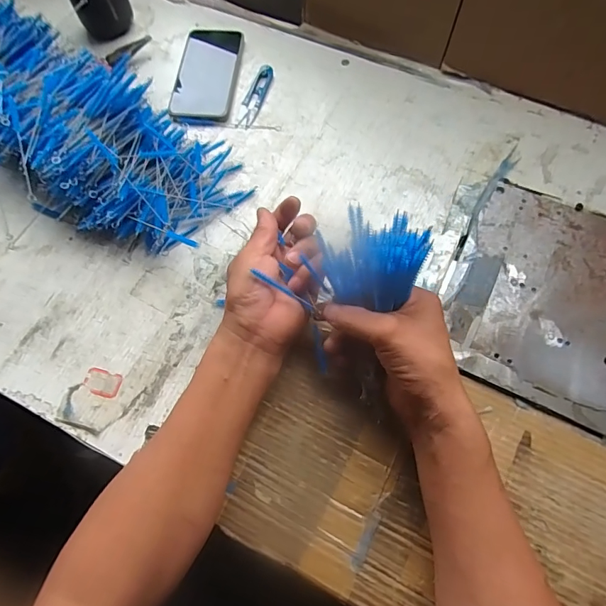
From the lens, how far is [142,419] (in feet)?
1.300

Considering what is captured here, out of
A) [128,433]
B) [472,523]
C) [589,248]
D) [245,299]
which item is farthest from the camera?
[589,248]

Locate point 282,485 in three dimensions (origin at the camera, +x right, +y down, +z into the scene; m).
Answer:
(-0.018, 0.159, 0.369)

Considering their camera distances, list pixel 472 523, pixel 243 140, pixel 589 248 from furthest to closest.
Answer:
1. pixel 243 140
2. pixel 589 248
3. pixel 472 523

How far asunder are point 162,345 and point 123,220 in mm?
140

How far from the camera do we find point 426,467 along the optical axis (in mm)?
319

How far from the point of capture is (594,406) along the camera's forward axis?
1.237ft

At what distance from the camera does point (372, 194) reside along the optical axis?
495 millimetres

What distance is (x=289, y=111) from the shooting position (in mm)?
554

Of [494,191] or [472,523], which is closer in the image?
[472,523]

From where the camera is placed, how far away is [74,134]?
17.85 inches

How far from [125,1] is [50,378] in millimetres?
548

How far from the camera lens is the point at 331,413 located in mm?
390

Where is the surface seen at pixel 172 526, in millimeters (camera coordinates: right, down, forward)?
(-97, 167, 316)

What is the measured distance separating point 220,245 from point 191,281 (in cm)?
5.2

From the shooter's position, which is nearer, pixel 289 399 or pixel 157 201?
pixel 289 399

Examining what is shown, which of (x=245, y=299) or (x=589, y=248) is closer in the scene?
(x=245, y=299)

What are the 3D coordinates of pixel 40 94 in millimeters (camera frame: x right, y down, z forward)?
(-298, -237, 481)

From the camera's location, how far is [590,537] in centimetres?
34.4

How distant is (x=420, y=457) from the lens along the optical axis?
0.327 m

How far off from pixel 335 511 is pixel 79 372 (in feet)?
0.905

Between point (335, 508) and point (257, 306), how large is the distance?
7.17 inches

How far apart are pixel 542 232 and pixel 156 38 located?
58.1 cm
